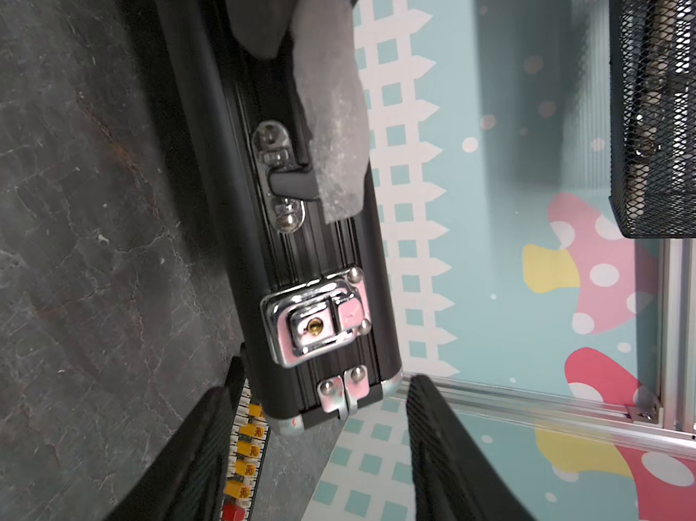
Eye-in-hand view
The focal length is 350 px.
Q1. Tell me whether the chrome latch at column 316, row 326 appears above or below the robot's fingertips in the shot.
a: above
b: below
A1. a

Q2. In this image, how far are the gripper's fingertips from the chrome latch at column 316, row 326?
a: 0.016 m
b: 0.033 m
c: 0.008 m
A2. b

